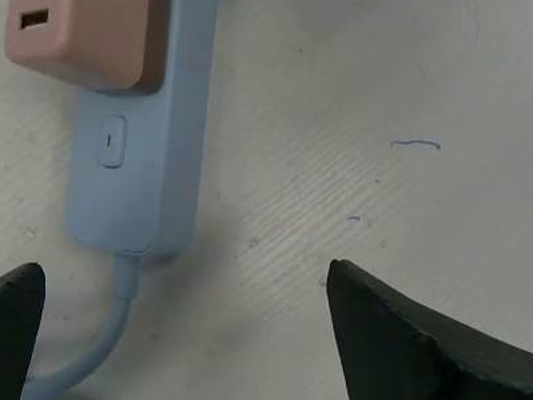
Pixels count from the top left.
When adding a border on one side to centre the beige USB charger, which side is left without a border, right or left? right
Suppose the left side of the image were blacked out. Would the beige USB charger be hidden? yes
